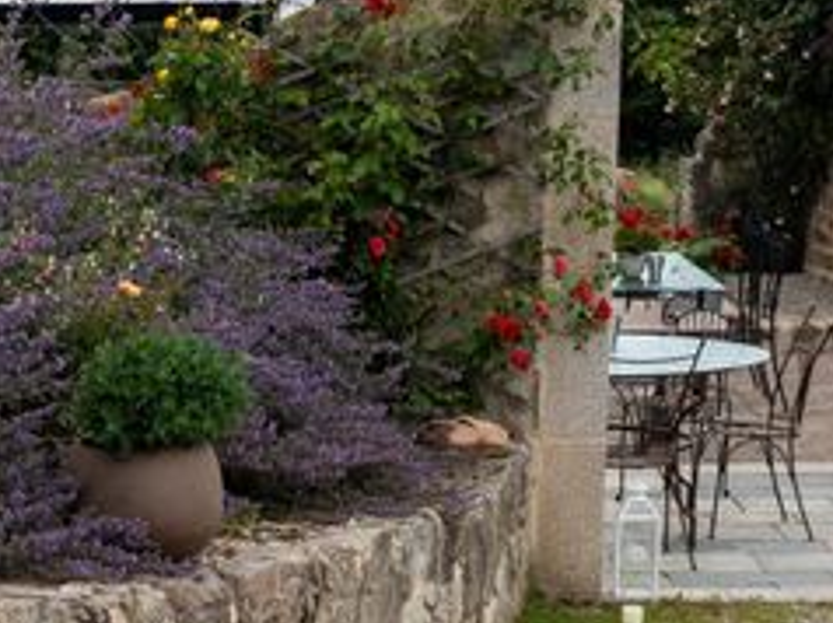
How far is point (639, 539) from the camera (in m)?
9.30
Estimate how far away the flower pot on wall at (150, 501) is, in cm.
641.0
